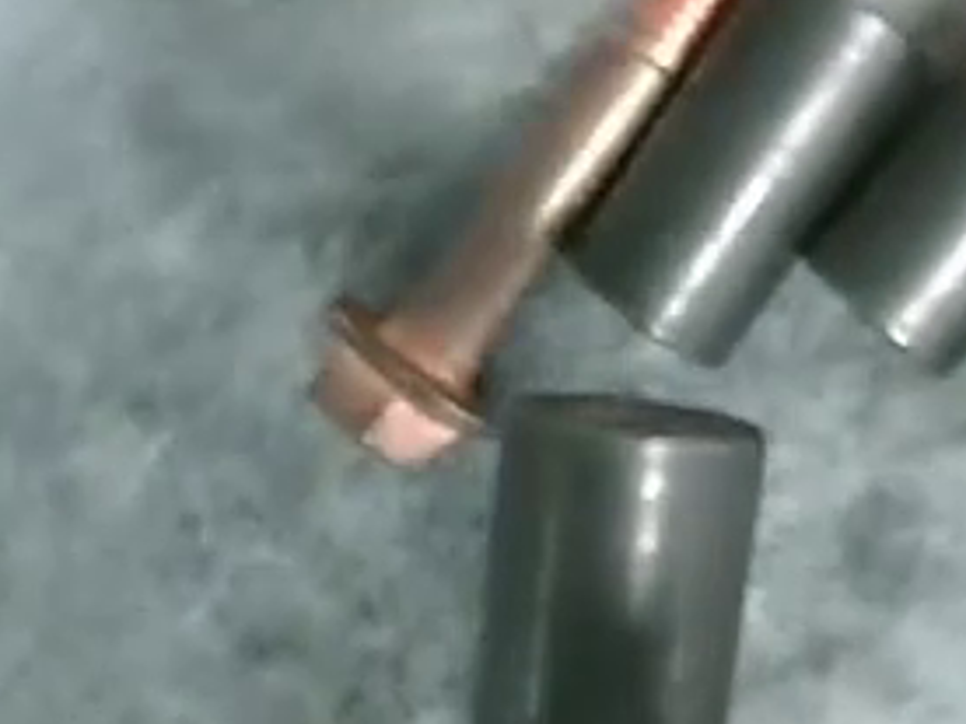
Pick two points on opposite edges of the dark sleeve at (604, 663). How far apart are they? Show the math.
Physical size ≈ 1.9 cm
Opposite edges: (482, 650), (729, 678)
Apparent size = √((729 - 482)² + (678 - 650)²) = 249 px
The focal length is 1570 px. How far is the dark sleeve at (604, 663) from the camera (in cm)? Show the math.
Distance from the camera = focal length × physical size / apparent size = 1570 × 1.9 / 249 = 12.0 cm
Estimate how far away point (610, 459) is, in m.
0.115
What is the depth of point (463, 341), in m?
0.151
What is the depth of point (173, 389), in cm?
17.2
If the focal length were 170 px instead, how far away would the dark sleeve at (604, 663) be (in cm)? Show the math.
Distance from the camera = focal length × physical size / apparent size = 170 × 1.9 / 249 = 1.3 cm
